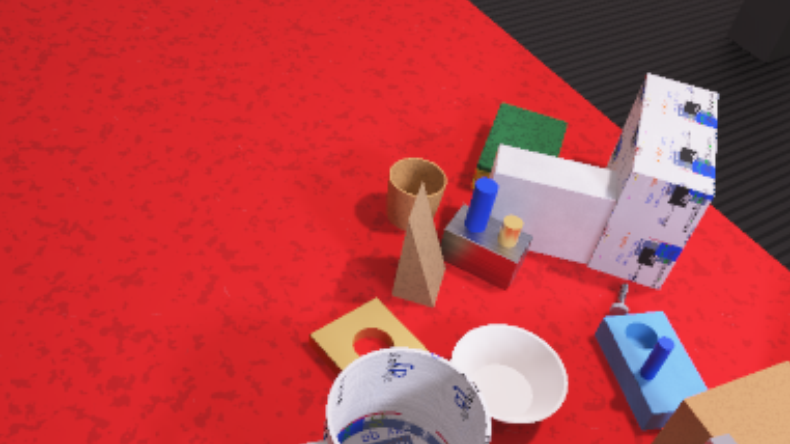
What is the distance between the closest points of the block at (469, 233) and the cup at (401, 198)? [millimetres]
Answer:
18
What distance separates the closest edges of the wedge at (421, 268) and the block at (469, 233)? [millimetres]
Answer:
7
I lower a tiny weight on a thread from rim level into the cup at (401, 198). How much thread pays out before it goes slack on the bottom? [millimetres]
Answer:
39
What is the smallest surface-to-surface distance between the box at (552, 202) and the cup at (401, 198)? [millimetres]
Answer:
34
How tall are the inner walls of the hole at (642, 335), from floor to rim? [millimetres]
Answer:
16
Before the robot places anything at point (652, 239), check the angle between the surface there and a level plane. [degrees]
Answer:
90
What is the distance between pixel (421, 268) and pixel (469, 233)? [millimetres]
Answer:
62
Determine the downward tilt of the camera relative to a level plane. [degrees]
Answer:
44
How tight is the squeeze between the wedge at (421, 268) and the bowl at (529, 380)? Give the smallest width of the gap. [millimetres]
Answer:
53
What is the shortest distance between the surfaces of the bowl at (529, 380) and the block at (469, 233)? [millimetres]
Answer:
60
